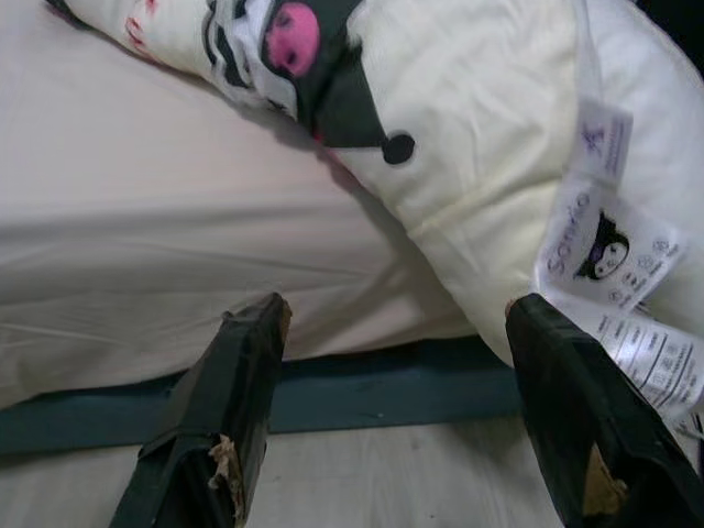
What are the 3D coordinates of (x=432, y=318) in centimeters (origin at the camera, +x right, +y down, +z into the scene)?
(6.6, 4.9, 37.7)

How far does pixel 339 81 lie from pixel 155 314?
225 mm

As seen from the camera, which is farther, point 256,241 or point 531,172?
point 256,241

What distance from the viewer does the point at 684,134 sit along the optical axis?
0.23m

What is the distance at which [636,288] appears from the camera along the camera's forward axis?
243 mm

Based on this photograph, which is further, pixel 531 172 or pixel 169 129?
pixel 169 129

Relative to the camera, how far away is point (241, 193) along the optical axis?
0.31m

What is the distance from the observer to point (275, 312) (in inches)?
3.81

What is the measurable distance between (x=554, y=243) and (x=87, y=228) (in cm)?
29.4

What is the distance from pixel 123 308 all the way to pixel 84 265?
0.05 m

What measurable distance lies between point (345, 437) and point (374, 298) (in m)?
0.35

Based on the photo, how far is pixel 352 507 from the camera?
1.862ft

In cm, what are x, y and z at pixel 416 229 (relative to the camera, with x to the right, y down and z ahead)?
(3.6, -1.8, 26.4)

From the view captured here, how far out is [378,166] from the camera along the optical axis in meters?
0.26

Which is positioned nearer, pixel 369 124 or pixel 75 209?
pixel 369 124

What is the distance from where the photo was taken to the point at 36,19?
17.49 inches

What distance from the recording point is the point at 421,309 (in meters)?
0.37

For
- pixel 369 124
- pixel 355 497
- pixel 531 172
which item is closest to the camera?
pixel 531 172

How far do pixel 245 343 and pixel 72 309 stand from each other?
12.76 inches

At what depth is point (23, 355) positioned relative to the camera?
14.57 inches

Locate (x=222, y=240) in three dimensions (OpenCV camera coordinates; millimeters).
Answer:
(-92, -14, 309)

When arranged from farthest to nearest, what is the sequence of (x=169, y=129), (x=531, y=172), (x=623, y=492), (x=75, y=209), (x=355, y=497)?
(x=355, y=497) → (x=169, y=129) → (x=75, y=209) → (x=531, y=172) → (x=623, y=492)

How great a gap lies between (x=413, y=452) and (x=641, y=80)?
525 millimetres
